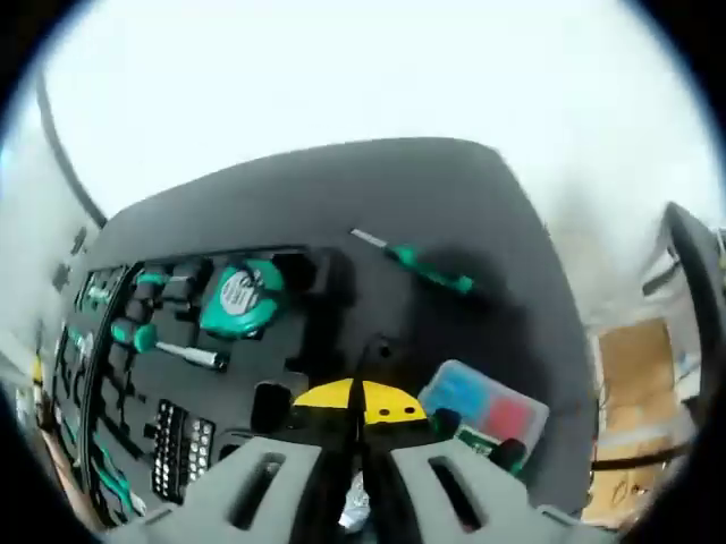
pixel (185, 173)/pixel (470, 391) farther from lens: Pixel (185, 173)
pixel (546, 291) depth (from camera): 14.6 centimetres
distance camera to pixel (167, 357): 12.9 centimetres
camera proximity pixel (224, 311) vs pixel (326, 126): Pixel (224, 311)
